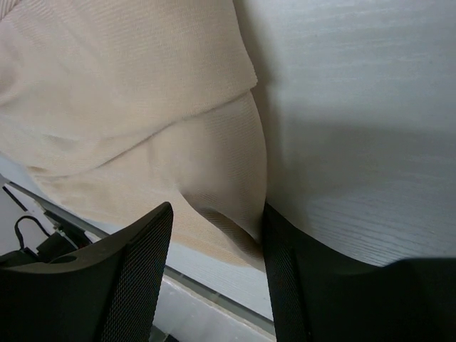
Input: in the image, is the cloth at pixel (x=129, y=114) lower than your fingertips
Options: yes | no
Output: no
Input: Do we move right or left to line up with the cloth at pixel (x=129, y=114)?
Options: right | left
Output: left
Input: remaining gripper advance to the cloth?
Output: 1.8 cm
